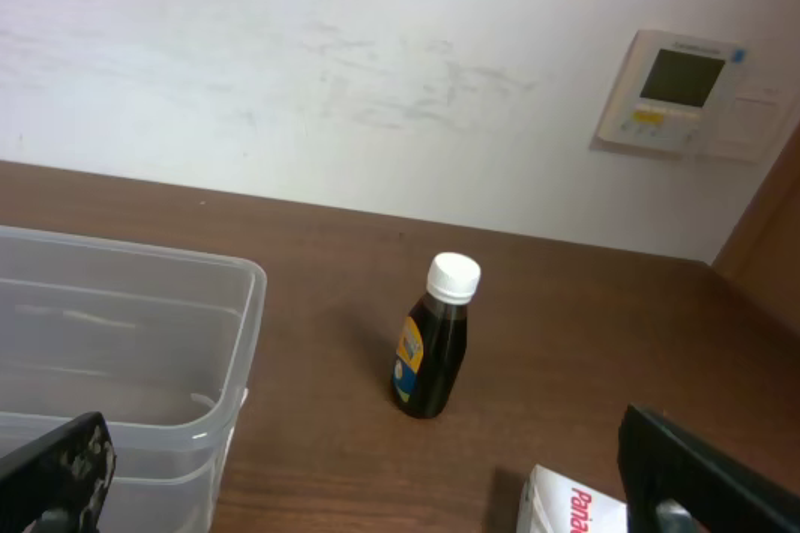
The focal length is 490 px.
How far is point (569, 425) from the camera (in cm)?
35.7
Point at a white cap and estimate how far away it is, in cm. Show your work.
Location: (457, 271)
Opposite edges: (429, 270), (476, 286)
Apparent size = √((476 - 429)² + (286 - 270)²) = 50 px
True size ≈ 2.9 cm
Depth = focal length · true size / apparent size = 490 · 2.9 / 50 = 28.4 cm
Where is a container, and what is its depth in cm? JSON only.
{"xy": [39, 328], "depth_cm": 29.6}
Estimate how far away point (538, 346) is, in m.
0.443
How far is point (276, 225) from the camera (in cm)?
56.6
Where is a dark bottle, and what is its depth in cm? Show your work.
Location: (433, 338)
Opposite edges: (404, 324), (464, 344)
Apparent size = √((464 - 404)² + (344 - 324)²) = 63 px
True size ≈ 4.0 cm
Depth = focal length · true size / apparent size = 490 · 4.0 / 63 = 31.1 cm
